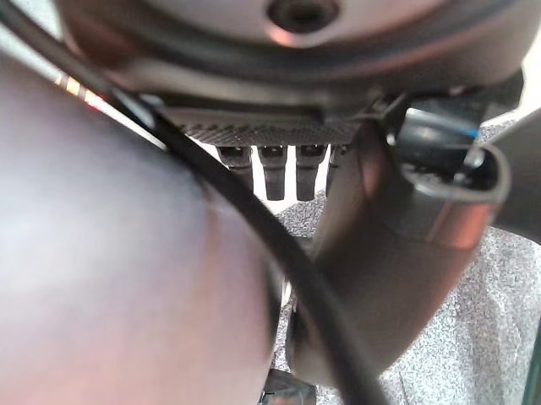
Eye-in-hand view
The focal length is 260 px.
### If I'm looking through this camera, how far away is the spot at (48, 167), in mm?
54 mm.

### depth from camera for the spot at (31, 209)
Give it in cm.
5.2 cm.

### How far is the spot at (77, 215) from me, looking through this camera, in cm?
7.7 cm.

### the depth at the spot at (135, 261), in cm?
7.4 cm.

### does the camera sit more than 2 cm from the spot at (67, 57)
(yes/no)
Yes.

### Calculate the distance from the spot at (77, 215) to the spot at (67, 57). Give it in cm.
4.4 cm.

